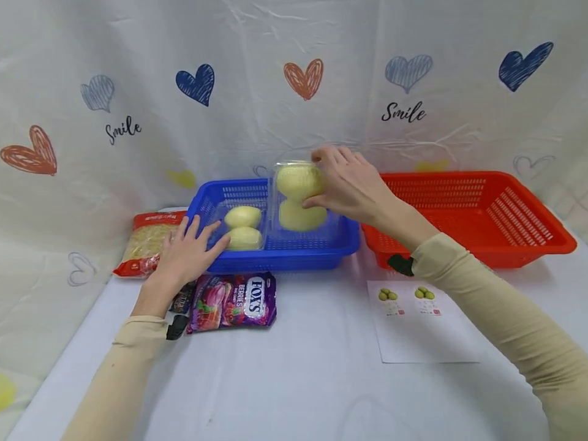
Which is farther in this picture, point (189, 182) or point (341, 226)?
point (189, 182)

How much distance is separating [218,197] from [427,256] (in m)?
0.511

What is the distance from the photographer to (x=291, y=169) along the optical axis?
0.445 metres

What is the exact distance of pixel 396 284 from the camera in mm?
549

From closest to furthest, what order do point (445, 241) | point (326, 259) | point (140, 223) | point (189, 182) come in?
1. point (445, 241)
2. point (326, 259)
3. point (140, 223)
4. point (189, 182)

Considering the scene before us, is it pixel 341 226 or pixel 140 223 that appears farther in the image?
pixel 140 223

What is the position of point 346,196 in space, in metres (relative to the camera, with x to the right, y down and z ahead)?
(0.071, -0.036, 0.393)

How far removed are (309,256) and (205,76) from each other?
44.7cm

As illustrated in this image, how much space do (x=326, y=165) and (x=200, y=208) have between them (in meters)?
0.356

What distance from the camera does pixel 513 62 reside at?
1.688 feet

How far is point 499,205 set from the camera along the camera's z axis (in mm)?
641

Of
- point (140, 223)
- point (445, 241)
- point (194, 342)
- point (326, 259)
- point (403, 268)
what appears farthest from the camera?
point (140, 223)

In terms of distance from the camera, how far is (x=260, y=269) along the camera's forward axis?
23.22 inches

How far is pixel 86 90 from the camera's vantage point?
0.521 meters

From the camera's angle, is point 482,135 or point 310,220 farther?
point 482,135

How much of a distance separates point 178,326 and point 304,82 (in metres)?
0.532

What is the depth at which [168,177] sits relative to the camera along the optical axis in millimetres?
738

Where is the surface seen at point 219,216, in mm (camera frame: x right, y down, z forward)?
(-177, -11, 683)

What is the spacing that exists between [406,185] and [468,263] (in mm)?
415

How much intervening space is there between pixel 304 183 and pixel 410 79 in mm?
329

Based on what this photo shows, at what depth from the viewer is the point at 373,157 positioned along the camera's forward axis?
0.686 m

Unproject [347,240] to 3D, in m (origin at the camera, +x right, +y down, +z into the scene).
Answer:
(0.101, 0.043, 0.547)

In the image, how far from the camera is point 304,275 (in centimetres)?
58.3
